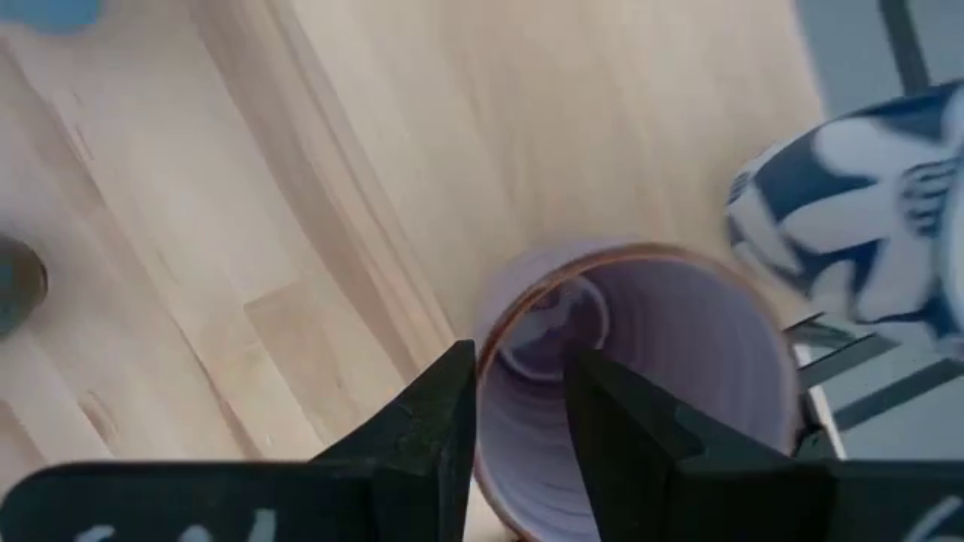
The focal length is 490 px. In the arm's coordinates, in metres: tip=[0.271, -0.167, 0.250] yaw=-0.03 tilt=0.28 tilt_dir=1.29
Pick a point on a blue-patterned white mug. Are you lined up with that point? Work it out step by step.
Blue-patterned white mug: at (845, 208)
Going straight down, the gripper lands at: (487, 296)
Offset right in the image ≈ 0.099 m
Offset up in the image ≈ 0.035 m
Image right, in the arm's axes = (cos(yaw), sin(yaw)) = (cos(-0.03), sin(-0.03)) = (1.000, -0.030)
Image up, in the arm's axes = (-sin(yaw), cos(yaw)) = (0.030, 1.000)
Move = offset right * image right + offset up * image up = 0.099 * (1.000, -0.030) + 0.035 * (0.030, 1.000) = (0.100, 0.032) m
New position = tip + move = (0.271, -0.167) + (0.100, 0.032) = (0.371, -0.135) m
Length of the move = sqrt(0.100^2 + 0.032^2) = 0.105 m
Lined up (within 0.02 m)? 0.105 >= 0.02, so no
